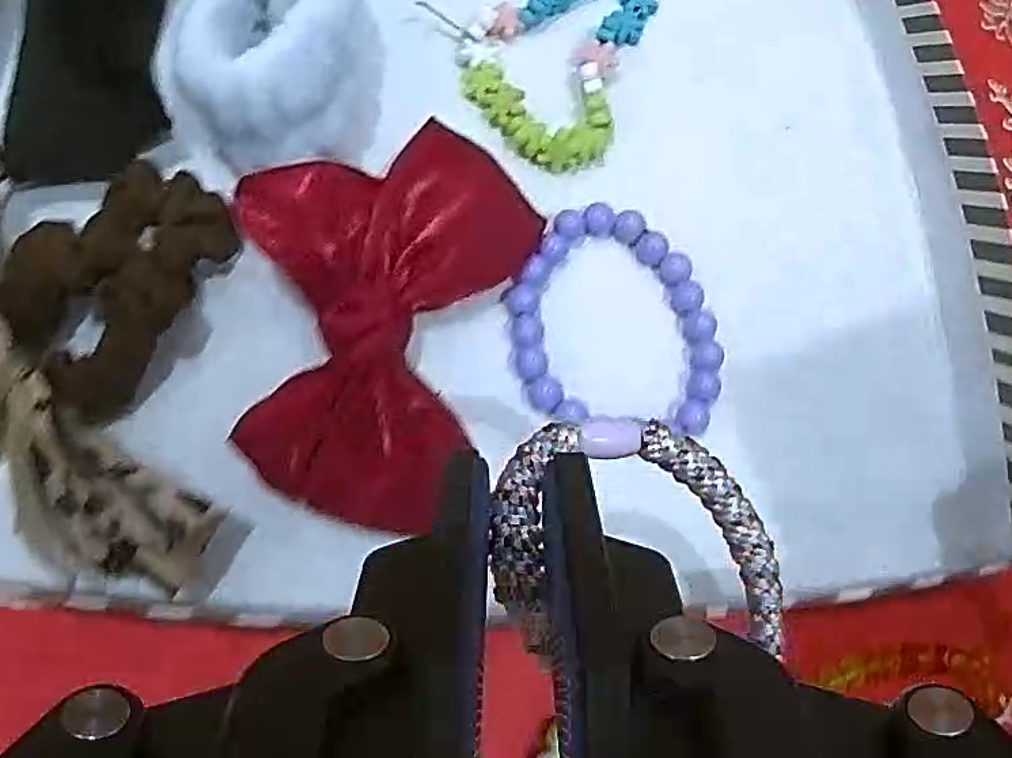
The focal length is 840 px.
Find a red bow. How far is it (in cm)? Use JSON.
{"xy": [349, 438], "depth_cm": 20.1}
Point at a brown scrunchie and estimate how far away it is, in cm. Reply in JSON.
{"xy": [137, 254], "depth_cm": 20.8}
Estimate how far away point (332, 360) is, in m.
0.206
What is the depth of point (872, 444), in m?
0.233
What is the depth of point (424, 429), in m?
0.207
